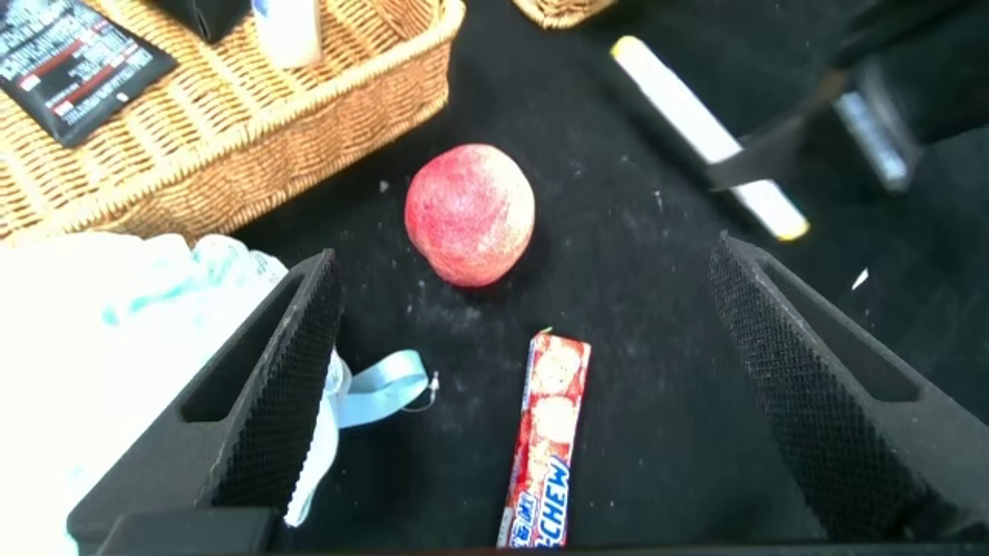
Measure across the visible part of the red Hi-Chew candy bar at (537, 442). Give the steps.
Actual size ~ 2.7 cm
Opposite edges: (517, 439), (572, 448)
Size in the image = sqrt((572 - 517)**2 + (448 - 439)**2) = 56 px
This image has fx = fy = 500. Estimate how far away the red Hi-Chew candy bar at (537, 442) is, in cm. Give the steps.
Distance = focal length * actual size / size in the image = 500 * 2.7 / 56 = 24.1 cm
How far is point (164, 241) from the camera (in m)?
0.191
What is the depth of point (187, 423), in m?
0.071
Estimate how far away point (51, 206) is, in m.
0.253
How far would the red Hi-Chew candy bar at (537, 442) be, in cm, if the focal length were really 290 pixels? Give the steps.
Distance = focal length * actual size / size in the image = 290 * 2.7 / 56 = 14.0 cm
